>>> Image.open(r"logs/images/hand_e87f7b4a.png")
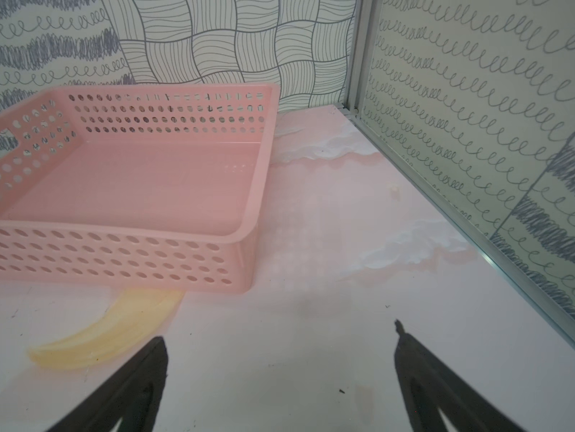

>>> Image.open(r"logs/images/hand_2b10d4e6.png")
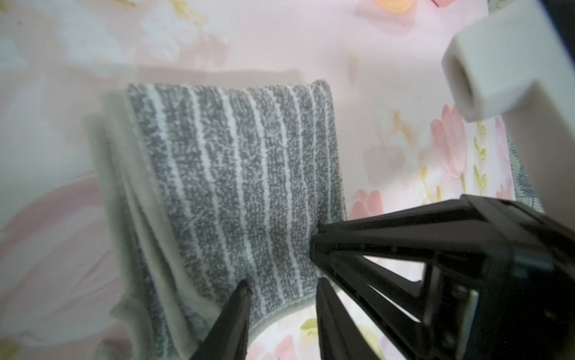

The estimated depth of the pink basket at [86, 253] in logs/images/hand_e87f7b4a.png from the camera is 18.9 centimeters.
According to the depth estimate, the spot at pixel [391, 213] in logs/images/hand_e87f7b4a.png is 28.9 centimeters from the camera.
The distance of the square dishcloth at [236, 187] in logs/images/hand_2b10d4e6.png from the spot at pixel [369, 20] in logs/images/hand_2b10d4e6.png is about 21.4 centimeters.
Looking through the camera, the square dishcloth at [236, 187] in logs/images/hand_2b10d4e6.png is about 10.1 centimeters away.
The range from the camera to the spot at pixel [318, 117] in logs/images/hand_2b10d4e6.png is 12.5 centimeters.
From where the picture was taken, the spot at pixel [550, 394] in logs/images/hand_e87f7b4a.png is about 17.7 centimeters away.
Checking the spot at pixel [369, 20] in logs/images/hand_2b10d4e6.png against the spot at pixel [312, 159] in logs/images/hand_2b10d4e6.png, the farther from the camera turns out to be the spot at pixel [369, 20] in logs/images/hand_2b10d4e6.png.
